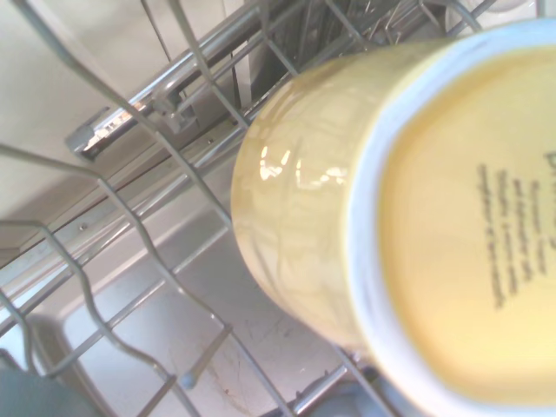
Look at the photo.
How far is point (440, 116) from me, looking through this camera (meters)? 0.102
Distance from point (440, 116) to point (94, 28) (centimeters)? 28.7
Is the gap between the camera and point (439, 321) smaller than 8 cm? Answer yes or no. no
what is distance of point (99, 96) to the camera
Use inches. 16.2
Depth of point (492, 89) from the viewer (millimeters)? 103
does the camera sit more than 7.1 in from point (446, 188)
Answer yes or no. no
